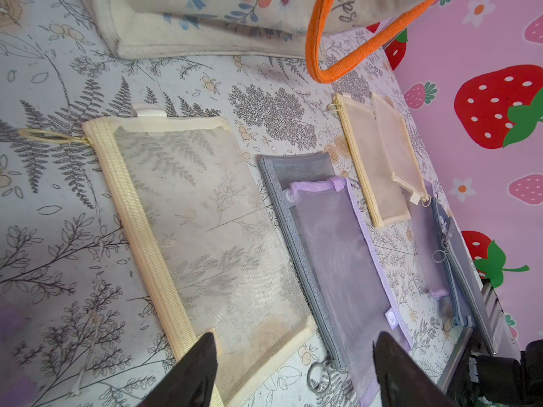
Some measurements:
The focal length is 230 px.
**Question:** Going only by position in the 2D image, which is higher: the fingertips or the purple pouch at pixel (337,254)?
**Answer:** the purple pouch at pixel (337,254)

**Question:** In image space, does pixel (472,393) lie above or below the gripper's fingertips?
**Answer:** below

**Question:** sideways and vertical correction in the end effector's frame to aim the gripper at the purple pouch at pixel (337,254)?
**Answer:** right 46 mm and down 85 mm

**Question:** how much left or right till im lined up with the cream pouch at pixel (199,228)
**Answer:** left 87 mm

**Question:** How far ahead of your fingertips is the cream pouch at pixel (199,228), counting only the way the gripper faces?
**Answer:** approximately 107 mm

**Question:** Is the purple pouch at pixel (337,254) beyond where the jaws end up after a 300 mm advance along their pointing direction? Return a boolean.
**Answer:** false

